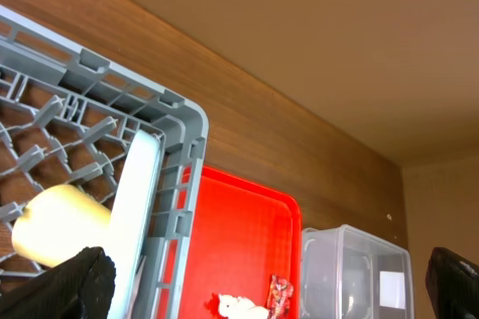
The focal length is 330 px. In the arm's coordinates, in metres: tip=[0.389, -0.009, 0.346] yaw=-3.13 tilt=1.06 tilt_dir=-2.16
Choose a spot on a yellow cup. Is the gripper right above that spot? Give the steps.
Yellow cup: pixel (63, 222)
Going straight down, the gripper lands at: (32, 262)
Error right in the picture ≈ 0.010 m
Error up in the picture ≈ 0.035 m
Picture right, in the arm's axes = (cos(yaw), sin(yaw)) = (cos(-3.13), sin(-3.13)) = (-1.000, -0.012)
Picture up, in the arm's axes = (-sin(yaw), cos(yaw)) = (0.012, -1.000)
Move = error right · picture right + error up · picture up = 0.010 · (-1.000, -0.012) + 0.035 · (0.012, -1.000) = (-0.010, -0.035) m
Target = tip + move = (0.389, -0.009) + (-0.010, -0.035) = (0.379, -0.044) m
Distance to move = √((-0.010)² + (-0.035)²) = 0.036 m
Lined up (within 0.02 m)? 0.036 ≥ 0.02, so no
